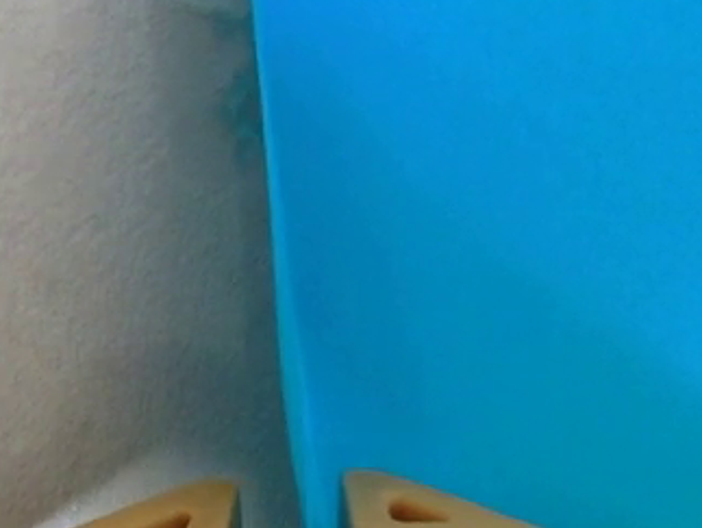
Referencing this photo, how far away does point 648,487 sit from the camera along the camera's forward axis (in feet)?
0.38

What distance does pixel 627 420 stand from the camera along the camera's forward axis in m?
0.11

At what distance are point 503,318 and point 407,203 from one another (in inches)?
0.77

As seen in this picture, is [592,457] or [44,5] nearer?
[44,5]

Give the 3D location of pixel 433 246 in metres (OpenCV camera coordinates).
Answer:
(0.010, -0.002, 0.108)

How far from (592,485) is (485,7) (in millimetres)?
63

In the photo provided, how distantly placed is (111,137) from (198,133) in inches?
0.47

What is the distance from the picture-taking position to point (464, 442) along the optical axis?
0.377 ft

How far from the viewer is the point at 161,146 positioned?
9.9 cm

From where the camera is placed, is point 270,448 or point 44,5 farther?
point 270,448

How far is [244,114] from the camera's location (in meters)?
0.11

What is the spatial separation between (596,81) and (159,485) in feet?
0.24

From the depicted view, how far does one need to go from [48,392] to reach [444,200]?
0.171ft

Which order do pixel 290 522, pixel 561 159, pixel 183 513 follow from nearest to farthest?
pixel 183 513 → pixel 561 159 → pixel 290 522

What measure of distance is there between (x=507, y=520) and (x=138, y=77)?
61 millimetres

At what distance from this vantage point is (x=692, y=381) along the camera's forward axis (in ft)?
0.36

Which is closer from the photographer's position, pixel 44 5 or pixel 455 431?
pixel 44 5

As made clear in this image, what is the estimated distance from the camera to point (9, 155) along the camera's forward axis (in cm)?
8.6

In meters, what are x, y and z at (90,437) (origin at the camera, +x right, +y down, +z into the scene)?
(-0.031, 0.020, 0.099)

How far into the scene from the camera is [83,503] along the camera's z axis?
100mm

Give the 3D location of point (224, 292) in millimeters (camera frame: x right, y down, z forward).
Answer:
(-16, 4, 110)

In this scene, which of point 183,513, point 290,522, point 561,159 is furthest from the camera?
point 290,522

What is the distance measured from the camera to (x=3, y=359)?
9.0 cm
